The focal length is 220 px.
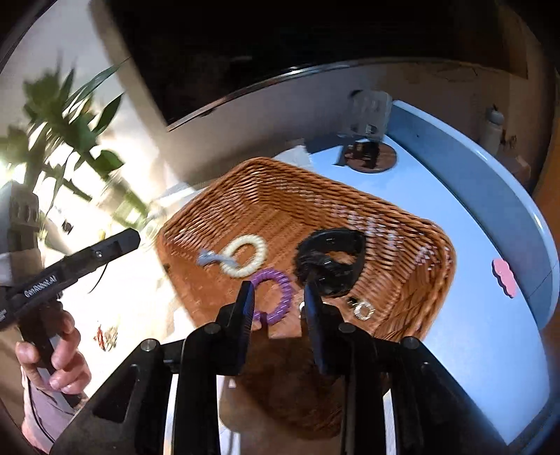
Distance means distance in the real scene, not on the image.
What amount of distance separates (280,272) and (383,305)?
0.10 meters

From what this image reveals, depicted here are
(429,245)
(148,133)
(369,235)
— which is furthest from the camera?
(148,133)

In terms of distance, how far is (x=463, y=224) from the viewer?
19.7cm

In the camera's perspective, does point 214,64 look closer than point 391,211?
No

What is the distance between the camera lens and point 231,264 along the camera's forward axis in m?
0.23

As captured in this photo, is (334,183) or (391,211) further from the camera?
(334,183)

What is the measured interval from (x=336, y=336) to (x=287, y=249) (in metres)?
0.17

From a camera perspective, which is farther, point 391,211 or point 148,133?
point 148,133

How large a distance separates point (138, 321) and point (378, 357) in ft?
1.09

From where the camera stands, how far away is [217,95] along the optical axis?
237mm

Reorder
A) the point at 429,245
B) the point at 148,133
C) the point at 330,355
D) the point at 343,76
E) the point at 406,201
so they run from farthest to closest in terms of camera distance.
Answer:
the point at 148,133 → the point at 343,76 → the point at 406,201 → the point at 429,245 → the point at 330,355

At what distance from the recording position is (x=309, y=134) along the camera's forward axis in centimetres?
40.1

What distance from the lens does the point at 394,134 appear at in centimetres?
33.5

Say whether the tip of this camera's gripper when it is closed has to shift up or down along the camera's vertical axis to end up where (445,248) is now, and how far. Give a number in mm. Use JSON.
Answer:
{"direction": "up", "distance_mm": 24}

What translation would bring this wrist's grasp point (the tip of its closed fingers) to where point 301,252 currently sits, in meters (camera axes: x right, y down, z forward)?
(0.018, -0.019, 0.058)

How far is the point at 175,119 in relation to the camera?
24.9 cm

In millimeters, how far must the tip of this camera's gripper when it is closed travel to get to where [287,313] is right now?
70

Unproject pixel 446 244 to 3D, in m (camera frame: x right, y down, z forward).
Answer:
(0.133, 0.010, 0.134)

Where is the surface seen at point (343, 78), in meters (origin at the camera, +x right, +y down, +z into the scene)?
(0.122, -0.291, 0.315)

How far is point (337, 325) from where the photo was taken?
0.08 metres

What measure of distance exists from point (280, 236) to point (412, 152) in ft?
0.90

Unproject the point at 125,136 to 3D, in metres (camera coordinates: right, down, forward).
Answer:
(-0.318, -0.199, 0.327)

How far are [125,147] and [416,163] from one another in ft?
1.82

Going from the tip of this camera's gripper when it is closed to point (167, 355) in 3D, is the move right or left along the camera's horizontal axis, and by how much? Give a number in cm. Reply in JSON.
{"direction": "left", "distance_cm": 4.4}

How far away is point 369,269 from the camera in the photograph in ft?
0.65

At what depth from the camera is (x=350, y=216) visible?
0.21 metres

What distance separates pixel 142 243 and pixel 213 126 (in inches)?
10.73
